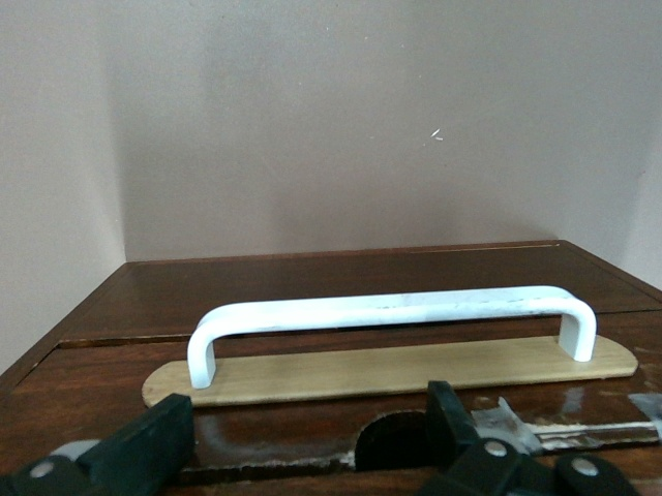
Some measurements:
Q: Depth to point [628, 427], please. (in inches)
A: Approximately 5.5 inches
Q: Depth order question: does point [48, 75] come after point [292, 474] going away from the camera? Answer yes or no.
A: Yes
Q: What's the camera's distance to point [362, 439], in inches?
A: Approximately 5.5 inches
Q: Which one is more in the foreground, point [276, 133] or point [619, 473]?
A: Point [619, 473]
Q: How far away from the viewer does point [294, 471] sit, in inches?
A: Approximately 5.0 inches
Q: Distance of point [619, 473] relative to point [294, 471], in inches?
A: Approximately 3.5 inches
